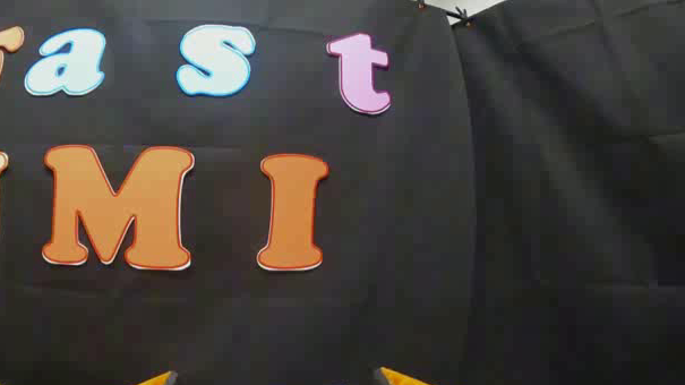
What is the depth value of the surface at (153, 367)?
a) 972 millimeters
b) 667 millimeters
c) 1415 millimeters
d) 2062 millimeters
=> b) 667 millimeters
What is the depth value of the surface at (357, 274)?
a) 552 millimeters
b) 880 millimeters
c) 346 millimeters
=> b) 880 millimeters
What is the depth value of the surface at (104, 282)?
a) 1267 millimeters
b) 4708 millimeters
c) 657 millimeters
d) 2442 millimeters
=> c) 657 millimeters
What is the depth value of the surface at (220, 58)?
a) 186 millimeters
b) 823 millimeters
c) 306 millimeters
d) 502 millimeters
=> b) 823 millimeters
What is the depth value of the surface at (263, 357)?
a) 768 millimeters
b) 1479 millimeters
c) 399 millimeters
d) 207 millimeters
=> a) 768 millimeters
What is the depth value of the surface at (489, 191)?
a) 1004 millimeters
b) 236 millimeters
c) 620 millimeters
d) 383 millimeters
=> a) 1004 millimeters
